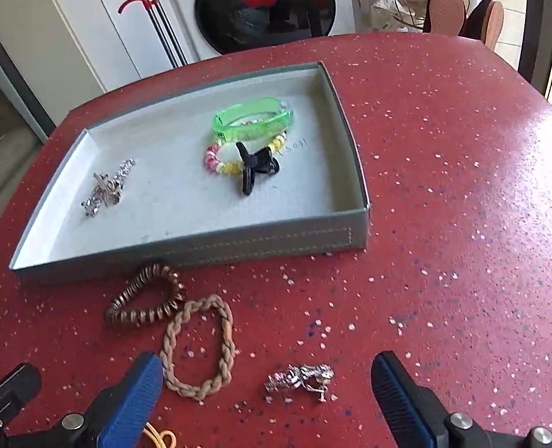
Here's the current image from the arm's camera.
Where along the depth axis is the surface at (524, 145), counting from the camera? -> About 22.7 centimeters.
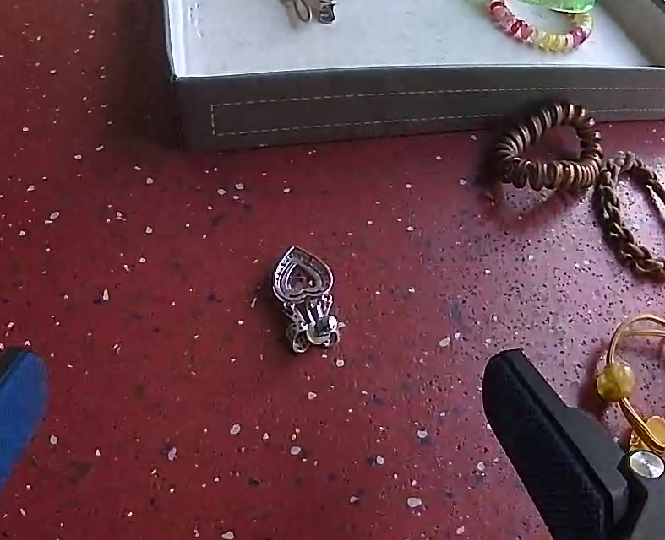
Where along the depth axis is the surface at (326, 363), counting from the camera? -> About 15.4 centimeters.
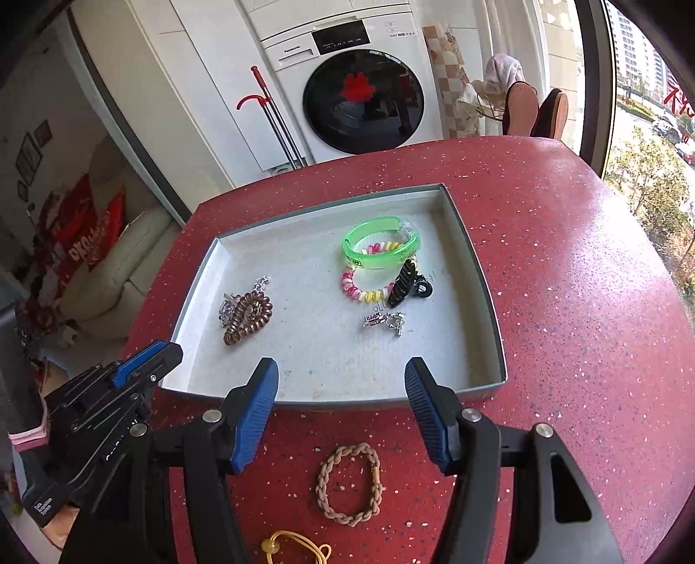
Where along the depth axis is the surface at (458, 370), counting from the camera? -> About 17.3 centimeters.
